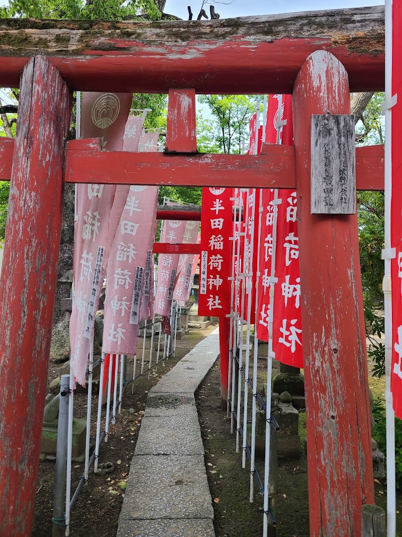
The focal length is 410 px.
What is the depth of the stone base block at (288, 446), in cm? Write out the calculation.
Opposite edges: (288, 434), (288, 458)
Actual span ≈ 29.3 cm
Span in pixels = 458 − 434 = 24 px
Distance from the camera = focal length × actual span / span in pixels = 410 × 29.3 / 24 = 500.5 cm
